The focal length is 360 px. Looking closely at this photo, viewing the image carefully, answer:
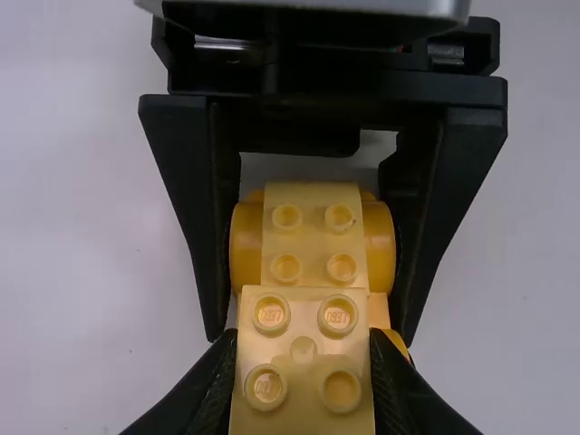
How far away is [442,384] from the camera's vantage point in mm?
129

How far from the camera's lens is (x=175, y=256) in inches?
6.02

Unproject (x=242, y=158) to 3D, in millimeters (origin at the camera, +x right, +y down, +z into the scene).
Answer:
(-27, -31, 175)

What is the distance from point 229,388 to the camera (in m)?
0.079

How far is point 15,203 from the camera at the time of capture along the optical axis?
0.544 ft

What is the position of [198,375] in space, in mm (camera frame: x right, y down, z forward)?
(-19, 29, 67)

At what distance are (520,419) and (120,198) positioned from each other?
18.6cm

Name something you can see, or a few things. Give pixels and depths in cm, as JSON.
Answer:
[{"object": "yellow block", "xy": [305, 356], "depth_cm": 8.6}]

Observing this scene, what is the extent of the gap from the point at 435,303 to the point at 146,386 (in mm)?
116

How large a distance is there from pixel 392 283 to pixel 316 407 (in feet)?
0.168

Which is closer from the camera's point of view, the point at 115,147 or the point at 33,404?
the point at 33,404

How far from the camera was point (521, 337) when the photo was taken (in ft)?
0.444

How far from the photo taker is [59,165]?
0.176 meters

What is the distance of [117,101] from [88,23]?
0.256 feet

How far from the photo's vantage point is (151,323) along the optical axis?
14.0cm

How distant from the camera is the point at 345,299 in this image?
0.089 metres

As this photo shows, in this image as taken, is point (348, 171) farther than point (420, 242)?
Yes

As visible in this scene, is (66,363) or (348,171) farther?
(348,171)
